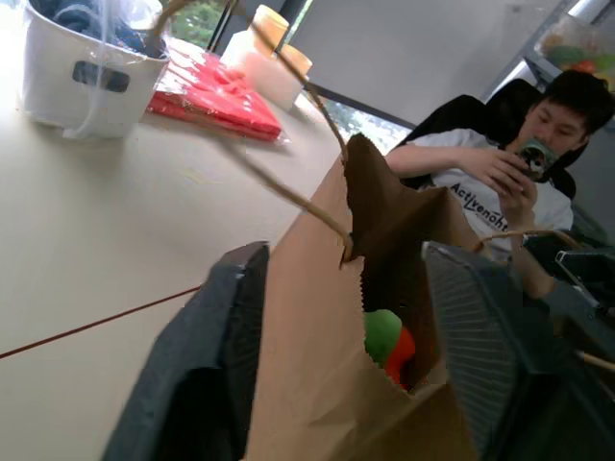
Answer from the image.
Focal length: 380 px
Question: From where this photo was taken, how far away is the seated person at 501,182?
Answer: Roughly 746 millimeters from the viewpoint.

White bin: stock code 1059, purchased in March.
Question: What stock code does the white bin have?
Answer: 1059

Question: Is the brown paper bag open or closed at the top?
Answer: Open

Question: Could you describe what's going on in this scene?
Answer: A gripper is positioned over a brown paper bag with green and red items inside. Beside it is a pale surface holding a white bin and a red plastic packet. In the background, a dark-haired person in a white T-shirt leans back, looking at something in their hands.

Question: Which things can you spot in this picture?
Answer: Paper bag, white bin, red plastic packet, table, person, gripper fingers

